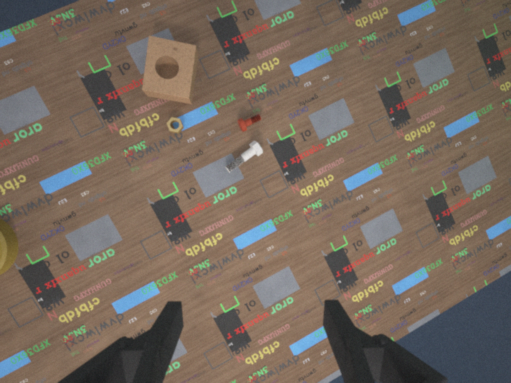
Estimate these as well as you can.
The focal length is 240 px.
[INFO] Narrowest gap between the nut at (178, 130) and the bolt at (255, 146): 8.1 centimeters
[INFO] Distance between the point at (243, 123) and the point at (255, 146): 3.6 centimeters
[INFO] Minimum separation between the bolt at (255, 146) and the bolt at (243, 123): 1.9 centimeters
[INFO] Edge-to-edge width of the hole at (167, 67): 3.1 centimeters
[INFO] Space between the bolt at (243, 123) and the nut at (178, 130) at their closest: 7.8 centimeters
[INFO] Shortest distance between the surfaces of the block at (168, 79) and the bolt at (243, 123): 7.0 centimeters
